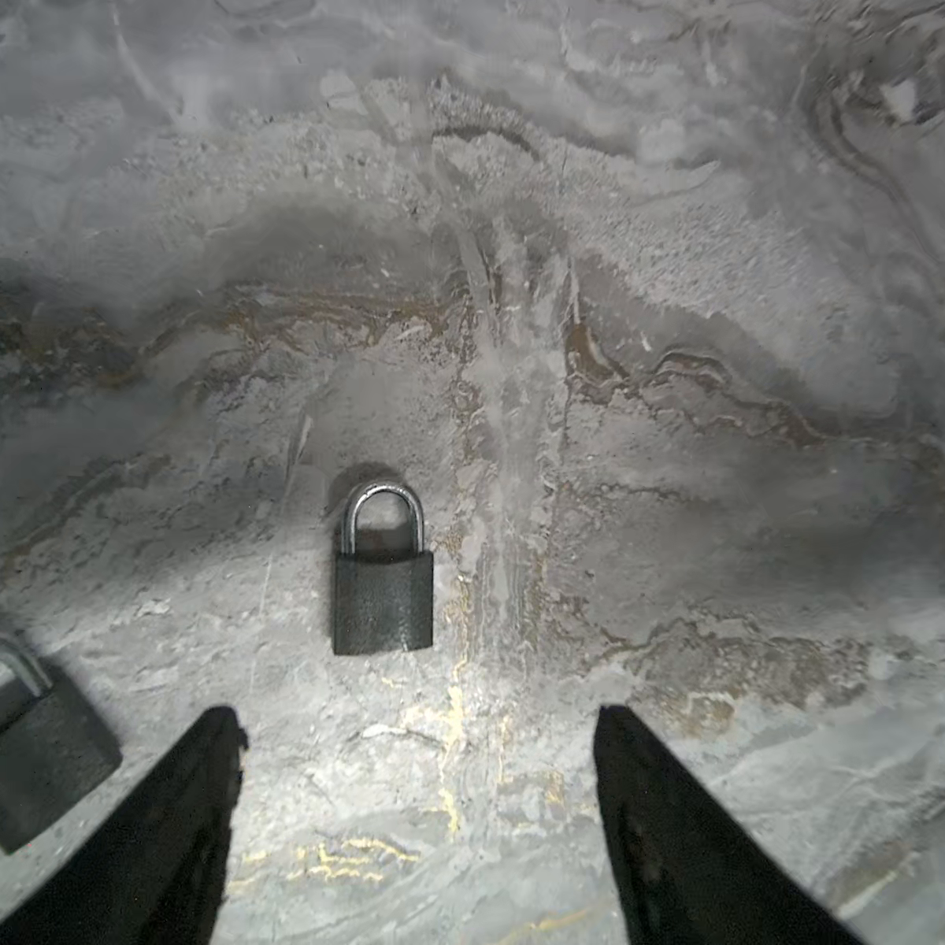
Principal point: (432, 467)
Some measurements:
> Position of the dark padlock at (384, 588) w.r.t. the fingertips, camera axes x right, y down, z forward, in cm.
(-1.1, -0.9, 6.8)
